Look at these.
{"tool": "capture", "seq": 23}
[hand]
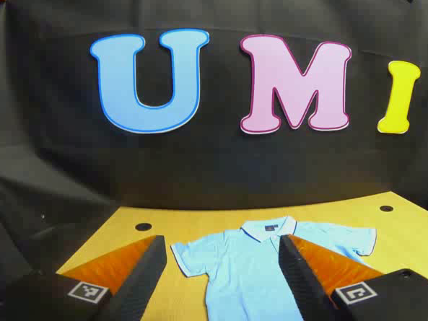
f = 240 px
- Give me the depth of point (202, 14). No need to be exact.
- About 51cm.
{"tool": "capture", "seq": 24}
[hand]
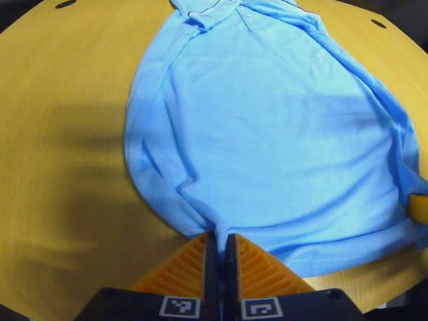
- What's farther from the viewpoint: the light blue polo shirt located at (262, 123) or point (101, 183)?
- The light blue polo shirt located at (262, 123).
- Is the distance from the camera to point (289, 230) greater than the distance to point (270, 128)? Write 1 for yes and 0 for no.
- 0
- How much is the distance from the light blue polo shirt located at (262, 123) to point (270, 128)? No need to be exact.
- About 1cm.
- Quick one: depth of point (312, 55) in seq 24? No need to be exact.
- About 27cm.
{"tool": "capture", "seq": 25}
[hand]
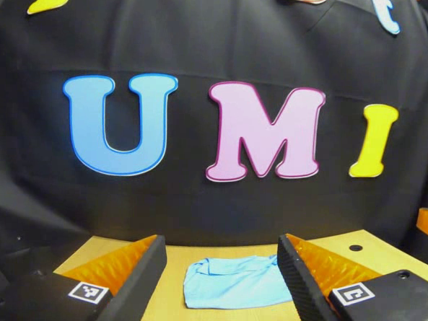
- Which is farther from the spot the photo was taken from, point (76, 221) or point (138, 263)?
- Point (76, 221).
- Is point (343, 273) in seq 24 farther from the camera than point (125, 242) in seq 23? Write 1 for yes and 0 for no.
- 0
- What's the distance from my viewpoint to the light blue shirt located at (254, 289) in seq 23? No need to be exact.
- About 42cm.
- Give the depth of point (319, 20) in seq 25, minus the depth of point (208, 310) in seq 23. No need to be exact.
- 20cm.
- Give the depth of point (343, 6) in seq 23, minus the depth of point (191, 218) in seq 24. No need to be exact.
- 32cm.
